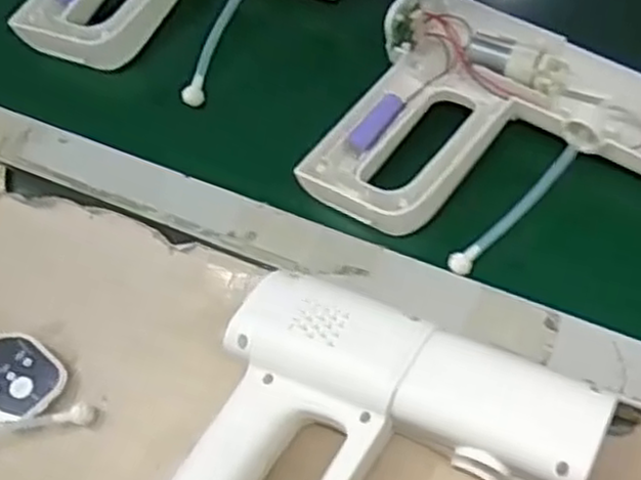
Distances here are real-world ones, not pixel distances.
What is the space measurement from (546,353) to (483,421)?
0.284 feet

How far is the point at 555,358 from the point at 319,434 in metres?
0.148

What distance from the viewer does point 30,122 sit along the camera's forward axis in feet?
1.982

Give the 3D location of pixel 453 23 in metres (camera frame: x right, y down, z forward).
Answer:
(0.097, -0.149, 0.541)

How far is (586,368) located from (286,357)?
0.576 ft

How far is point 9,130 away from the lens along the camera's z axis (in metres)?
0.608

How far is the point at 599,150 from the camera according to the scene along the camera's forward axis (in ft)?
1.553

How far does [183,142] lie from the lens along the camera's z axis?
58.5 cm

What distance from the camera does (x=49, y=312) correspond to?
516 millimetres

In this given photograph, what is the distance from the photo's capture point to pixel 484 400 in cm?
37.2

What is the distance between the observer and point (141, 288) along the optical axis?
49.2 centimetres

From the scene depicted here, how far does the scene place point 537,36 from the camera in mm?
518

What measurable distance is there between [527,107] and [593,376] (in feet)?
0.636

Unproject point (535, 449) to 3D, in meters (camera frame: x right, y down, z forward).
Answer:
(0.108, 0.105, 0.350)

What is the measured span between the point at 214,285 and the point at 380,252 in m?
0.104

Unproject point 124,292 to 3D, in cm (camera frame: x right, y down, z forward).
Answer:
(-11.7, 3.6, 49.4)

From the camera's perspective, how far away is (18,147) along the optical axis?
605mm
